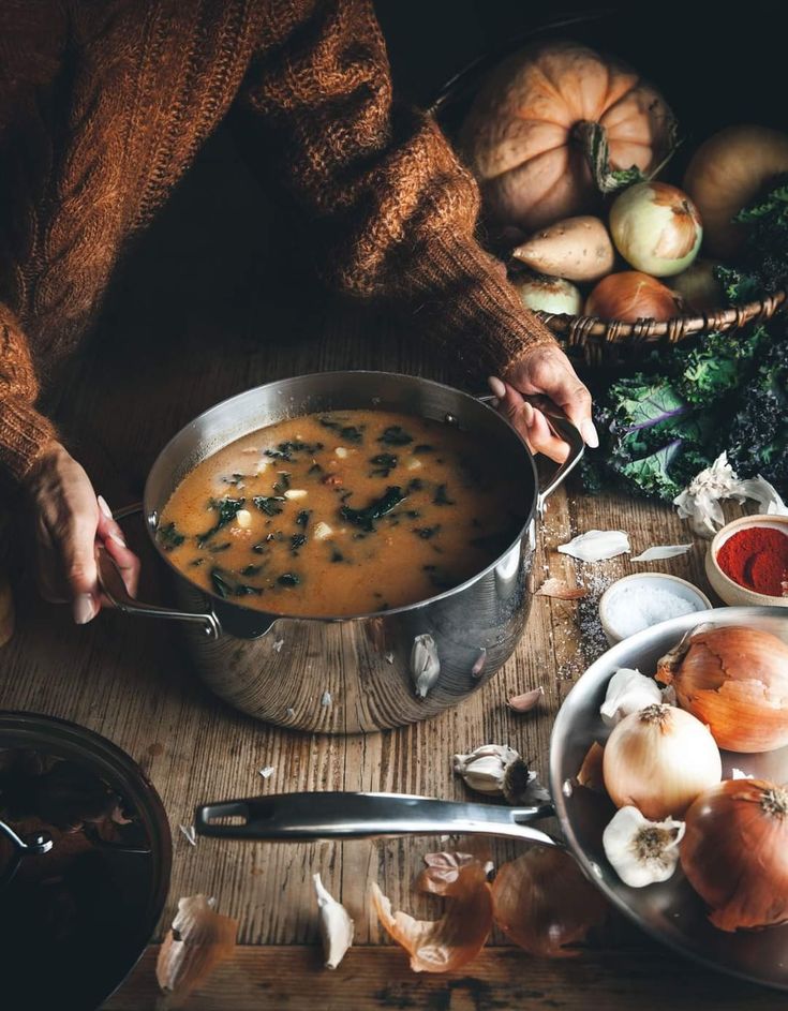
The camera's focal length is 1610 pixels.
Find the distance between the small ceramic bowl at pixel [645, 583] and the camera.
Options: 1075 millimeters | 2362 millimeters
=> 1075 millimeters
Find the distance between the stainless steel pot at pixel [352, 647] and the camera.
Options: 899 millimeters | 448 millimeters | 224 millimeters
=> 899 millimeters
Find the distance between the pumpkin at pixel [561, 134] and the camera.
Options: 1295 millimeters | 612 millimeters
=> 1295 millimeters
Find the distance between the spot at [362, 392] and the camera.
Options: 2326 millimeters | 1071 millimeters
=> 1071 millimeters
Find the distance between the spot at [388, 823] and the camera.
Options: 1314 millimeters | 845 millimeters
=> 845 millimeters
